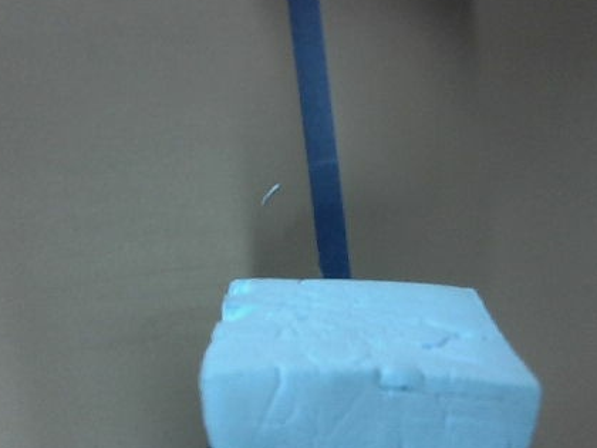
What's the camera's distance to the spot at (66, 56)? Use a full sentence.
The spot at (66, 56) sits 0.208 metres from the camera.
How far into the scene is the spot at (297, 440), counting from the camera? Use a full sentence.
The depth of the spot at (297, 440) is 0.116 metres.
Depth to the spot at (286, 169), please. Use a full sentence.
In camera coordinates, the spot at (286, 169) has a depth of 0.212 metres.
